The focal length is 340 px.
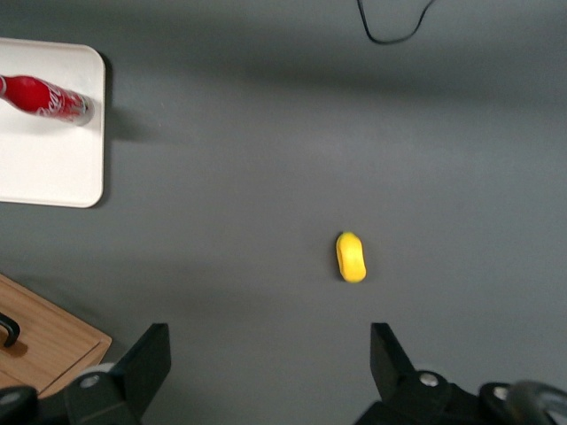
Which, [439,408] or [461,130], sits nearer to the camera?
[439,408]

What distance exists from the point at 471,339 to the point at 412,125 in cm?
41.8

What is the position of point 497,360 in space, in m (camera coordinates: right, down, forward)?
(0.402, 0.284, 0.648)

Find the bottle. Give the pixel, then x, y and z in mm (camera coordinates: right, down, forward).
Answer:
(44, 97), at (-333, -158, 463)

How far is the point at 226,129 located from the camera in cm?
58.7

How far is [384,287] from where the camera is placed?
626 mm

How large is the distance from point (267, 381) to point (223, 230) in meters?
0.297

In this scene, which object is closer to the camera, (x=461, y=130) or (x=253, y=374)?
(x=461, y=130)

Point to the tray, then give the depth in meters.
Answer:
(53, 169), 0.585 meters

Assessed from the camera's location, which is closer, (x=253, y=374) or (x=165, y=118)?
(x=165, y=118)

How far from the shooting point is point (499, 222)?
61.8 centimetres

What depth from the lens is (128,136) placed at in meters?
0.584

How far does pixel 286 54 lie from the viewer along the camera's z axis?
0.575 m

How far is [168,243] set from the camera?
606mm

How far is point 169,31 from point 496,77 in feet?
1.856

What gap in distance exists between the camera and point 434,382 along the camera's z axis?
93mm

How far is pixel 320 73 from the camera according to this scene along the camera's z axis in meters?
0.580

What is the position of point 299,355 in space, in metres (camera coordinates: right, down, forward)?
(0.021, 0.267, 0.636)

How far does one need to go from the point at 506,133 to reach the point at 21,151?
84.5 cm
